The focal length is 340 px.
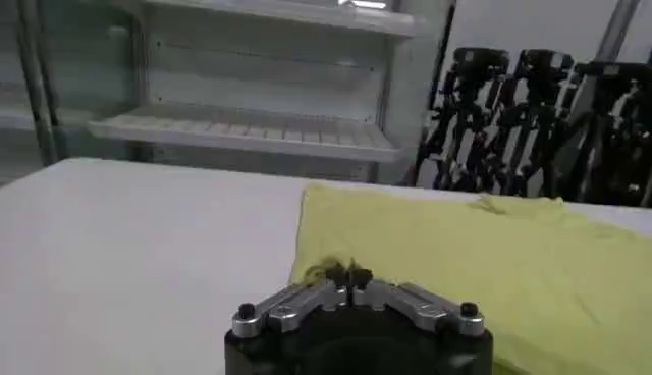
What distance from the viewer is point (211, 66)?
124.8 centimetres

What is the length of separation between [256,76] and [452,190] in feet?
2.726

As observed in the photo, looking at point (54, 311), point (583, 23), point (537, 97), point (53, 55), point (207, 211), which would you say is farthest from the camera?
point (583, 23)

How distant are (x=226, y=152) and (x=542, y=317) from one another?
4.071 feet

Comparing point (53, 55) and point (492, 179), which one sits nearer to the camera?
point (53, 55)

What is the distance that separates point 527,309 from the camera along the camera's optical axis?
0.315 m

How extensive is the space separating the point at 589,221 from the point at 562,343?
354 mm

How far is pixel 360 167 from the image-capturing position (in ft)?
4.614

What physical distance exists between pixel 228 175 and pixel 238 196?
0.078 m

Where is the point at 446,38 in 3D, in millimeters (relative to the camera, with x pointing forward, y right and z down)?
(830, 297, -381)

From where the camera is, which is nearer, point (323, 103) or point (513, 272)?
point (513, 272)

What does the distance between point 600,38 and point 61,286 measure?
2.118 meters

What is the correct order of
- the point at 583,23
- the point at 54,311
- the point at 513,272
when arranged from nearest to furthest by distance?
the point at 54,311
the point at 513,272
the point at 583,23

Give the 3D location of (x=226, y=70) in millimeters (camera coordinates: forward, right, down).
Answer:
(1258, -377, -454)

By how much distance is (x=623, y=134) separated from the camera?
3.945 feet

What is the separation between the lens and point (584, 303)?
336 mm

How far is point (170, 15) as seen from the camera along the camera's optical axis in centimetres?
117.5

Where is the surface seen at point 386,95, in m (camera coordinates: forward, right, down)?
(1.258, 0.223, -0.361)

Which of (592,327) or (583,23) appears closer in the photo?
(592,327)

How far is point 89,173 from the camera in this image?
0.485 meters

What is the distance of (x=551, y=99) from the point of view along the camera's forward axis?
3.829 feet

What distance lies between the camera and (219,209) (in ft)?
1.417

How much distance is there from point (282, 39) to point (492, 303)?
1.176 m
